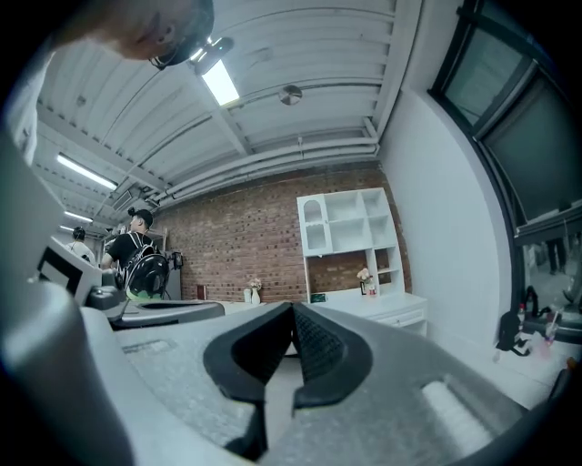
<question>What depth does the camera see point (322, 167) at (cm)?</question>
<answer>196.3 cm</answer>
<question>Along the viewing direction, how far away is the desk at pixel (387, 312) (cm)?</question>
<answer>82.5 cm</answer>
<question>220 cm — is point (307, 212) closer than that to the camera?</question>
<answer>yep</answer>
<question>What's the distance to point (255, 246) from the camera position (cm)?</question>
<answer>185.8 cm</answer>
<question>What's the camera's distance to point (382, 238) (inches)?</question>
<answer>58.0 in</answer>
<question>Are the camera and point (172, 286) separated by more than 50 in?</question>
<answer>yep</answer>
